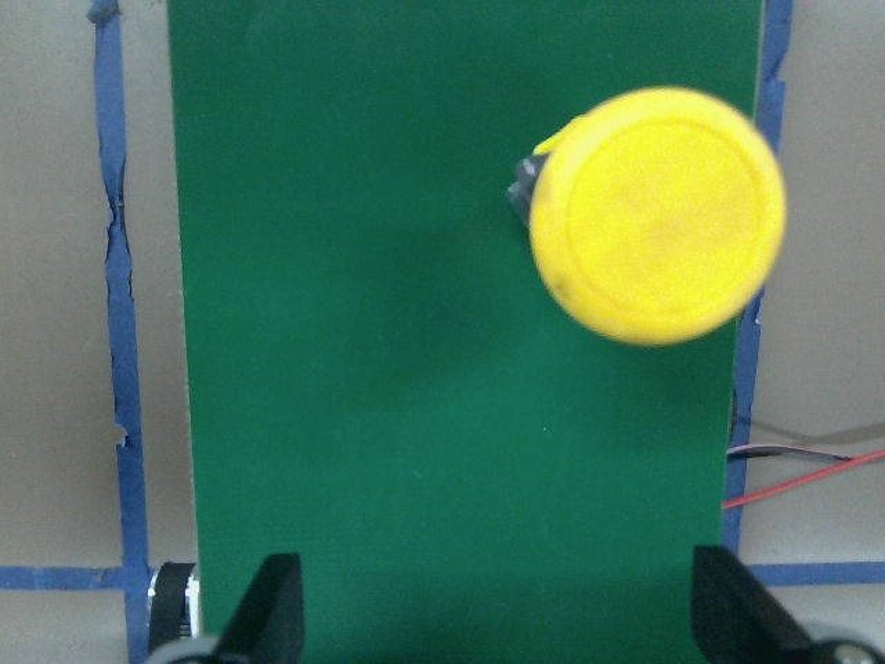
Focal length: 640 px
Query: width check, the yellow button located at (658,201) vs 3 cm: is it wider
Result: yes
